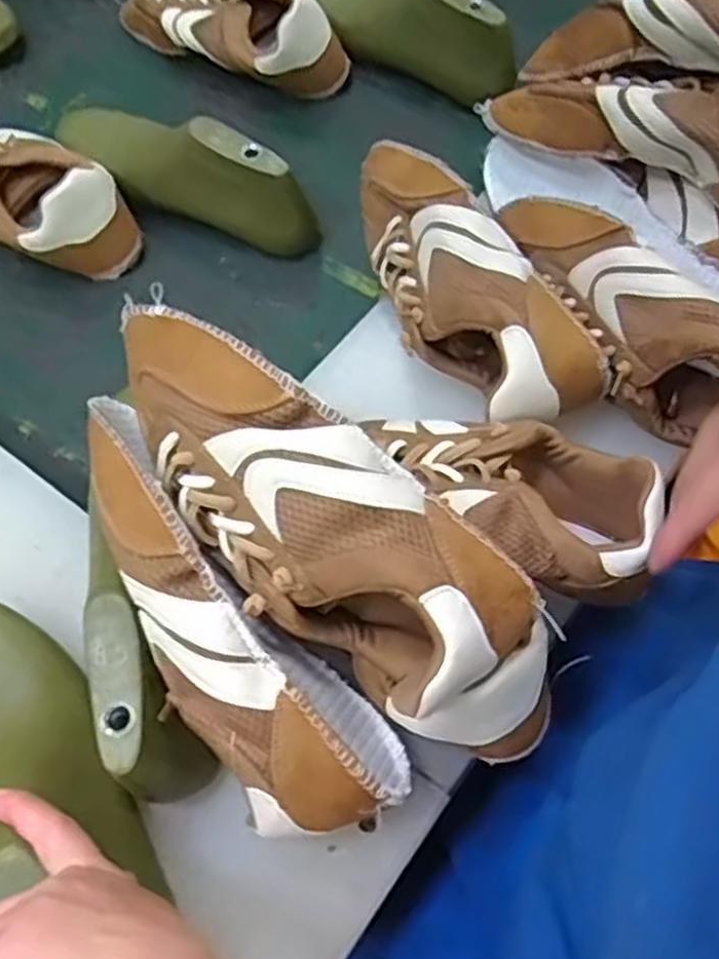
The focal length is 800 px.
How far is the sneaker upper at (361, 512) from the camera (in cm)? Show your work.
Edges: (123, 344), (546, 728)
Actual size: about 27.3 cm
Size in the image = sqrt((546 - 123)^2 + (728 - 344)^2) = 571 px
Distance from the camera = focal length * actual size / size in the image = 800 * 27.3 / 571 = 38.2 cm
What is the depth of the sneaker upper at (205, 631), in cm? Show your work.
Edges: (87, 411), (404, 802)
Actual size: about 24.8 cm
Size in the image = sqrt((404 - 87)^2 + (802 - 411)^2) = 503 px
Distance from the camera = focal length * actual size / size in the image = 800 * 24.8 / 503 = 39.4 cm
